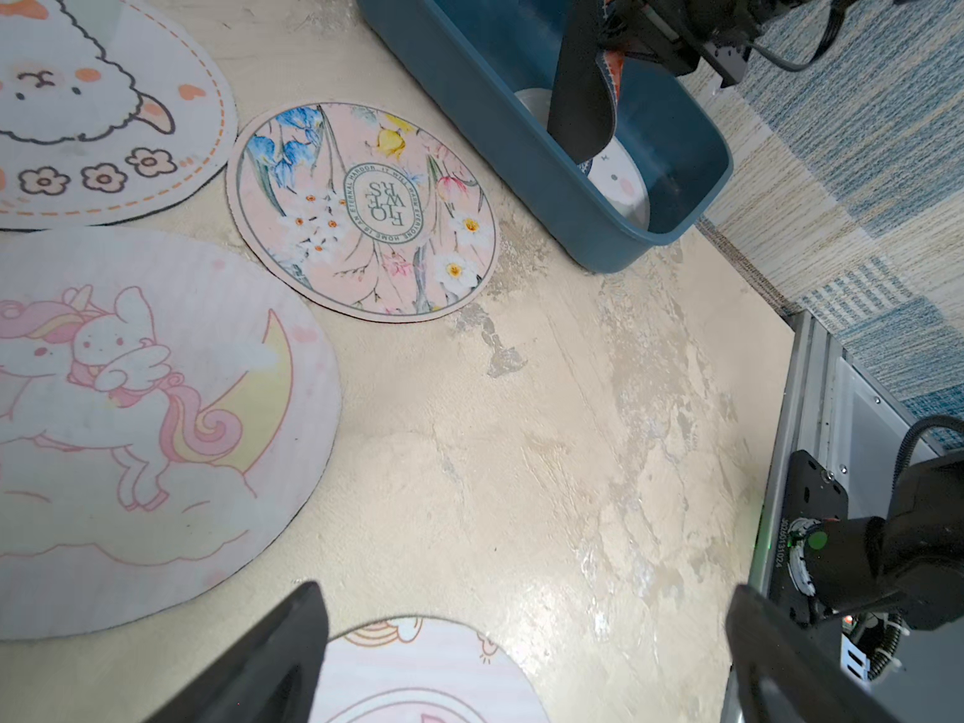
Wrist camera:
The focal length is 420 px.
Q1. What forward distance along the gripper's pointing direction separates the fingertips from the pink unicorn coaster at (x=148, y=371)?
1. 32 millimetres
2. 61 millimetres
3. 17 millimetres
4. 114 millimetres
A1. 4. 114 millimetres

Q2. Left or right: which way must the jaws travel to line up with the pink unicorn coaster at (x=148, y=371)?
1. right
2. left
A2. 2. left

